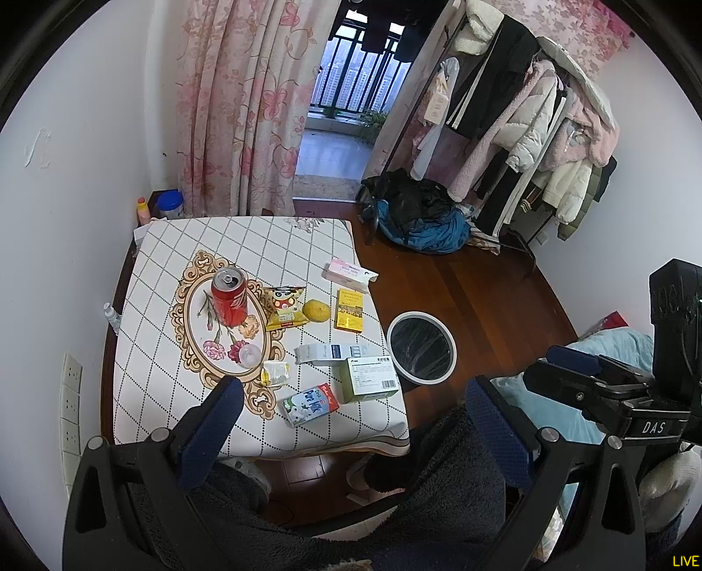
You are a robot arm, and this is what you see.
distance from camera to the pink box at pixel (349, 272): 61.5 cm
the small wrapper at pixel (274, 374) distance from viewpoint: 44.8 cm
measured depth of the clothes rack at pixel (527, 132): 84.1 cm
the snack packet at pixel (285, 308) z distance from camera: 50.3 cm
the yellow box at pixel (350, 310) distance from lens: 58.3 cm
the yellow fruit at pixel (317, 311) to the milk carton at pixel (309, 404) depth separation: 11.7 cm
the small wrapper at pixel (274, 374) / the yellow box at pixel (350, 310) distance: 21.7 cm
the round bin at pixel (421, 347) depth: 96.0 cm
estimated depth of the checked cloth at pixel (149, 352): 39.9 cm
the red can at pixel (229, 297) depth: 41.3 cm
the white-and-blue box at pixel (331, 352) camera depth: 48.9 cm
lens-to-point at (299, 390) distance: 46.2 cm
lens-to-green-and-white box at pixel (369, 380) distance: 45.1 cm
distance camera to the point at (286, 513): 61.5 cm
